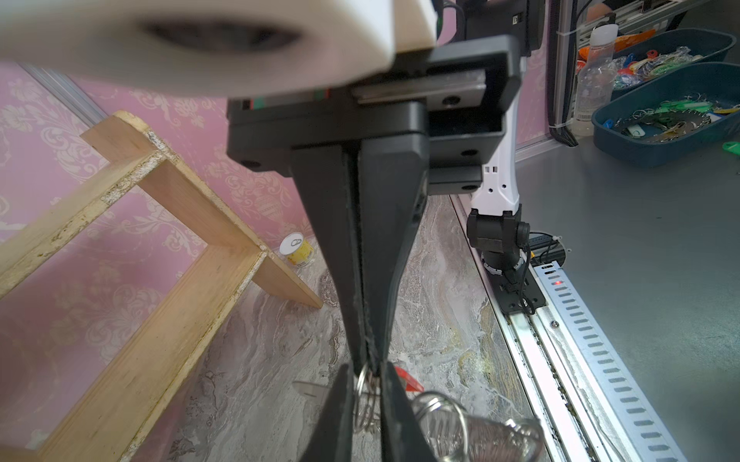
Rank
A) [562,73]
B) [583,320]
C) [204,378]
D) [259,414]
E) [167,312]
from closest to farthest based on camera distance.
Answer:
[583,320] → [167,312] → [259,414] → [562,73] → [204,378]

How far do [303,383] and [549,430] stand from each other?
406 millimetres

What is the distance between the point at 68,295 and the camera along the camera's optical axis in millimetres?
496

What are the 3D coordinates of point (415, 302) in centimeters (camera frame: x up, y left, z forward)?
(-14.5, -9.9, 52.9)

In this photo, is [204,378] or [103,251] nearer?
[103,251]

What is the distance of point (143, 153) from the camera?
0.355m

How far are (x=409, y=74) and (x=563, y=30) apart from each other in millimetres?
642

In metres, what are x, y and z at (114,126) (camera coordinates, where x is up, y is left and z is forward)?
(0.125, 0.334, 0.343)

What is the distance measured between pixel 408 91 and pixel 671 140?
650 millimetres

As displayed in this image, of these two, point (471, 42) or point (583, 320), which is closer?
point (471, 42)

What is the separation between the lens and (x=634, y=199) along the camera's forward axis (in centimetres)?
47.6

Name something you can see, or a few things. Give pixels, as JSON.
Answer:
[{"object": "ring", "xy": [362, 403]}]

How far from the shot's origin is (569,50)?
1.728ft

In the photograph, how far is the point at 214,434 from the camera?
52.8 centimetres

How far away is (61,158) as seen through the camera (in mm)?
541

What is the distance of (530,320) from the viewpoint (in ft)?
1.401

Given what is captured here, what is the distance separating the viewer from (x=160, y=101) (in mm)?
599

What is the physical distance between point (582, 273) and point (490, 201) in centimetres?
21.6
